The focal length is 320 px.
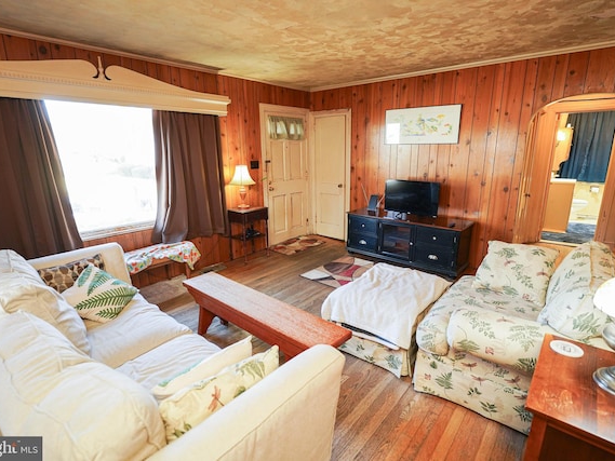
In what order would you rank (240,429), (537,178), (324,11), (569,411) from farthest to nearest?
1. (537,178)
2. (324,11)
3. (569,411)
4. (240,429)

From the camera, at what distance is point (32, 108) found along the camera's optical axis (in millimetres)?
2723

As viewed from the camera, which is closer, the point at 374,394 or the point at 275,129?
the point at 374,394

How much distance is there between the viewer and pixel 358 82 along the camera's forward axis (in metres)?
4.57

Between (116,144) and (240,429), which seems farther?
(116,144)

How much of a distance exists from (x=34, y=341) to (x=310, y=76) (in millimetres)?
4062

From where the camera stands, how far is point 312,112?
5226 millimetres

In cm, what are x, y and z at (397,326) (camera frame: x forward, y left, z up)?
(206, -58, -62)

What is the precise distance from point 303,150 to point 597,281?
14.2ft

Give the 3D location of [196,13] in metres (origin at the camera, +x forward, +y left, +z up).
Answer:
(2.27, 0.78, 1.53)

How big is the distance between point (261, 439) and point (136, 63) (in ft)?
12.0

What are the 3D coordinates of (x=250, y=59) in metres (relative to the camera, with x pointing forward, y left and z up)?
(3.43, 0.61, 1.82)

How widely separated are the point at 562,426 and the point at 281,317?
1.39 meters

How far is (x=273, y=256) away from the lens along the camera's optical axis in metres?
4.63

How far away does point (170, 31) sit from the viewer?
262cm

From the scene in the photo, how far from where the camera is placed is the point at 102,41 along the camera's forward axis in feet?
9.33

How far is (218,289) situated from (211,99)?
2.50 m

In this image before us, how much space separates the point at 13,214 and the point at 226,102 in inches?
94.3

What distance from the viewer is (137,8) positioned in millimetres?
2183

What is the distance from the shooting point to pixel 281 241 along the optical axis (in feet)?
17.2

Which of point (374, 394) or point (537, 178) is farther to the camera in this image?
point (537, 178)

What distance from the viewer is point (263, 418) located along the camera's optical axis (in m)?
0.90

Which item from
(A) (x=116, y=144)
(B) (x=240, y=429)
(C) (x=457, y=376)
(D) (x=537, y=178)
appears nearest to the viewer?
(B) (x=240, y=429)
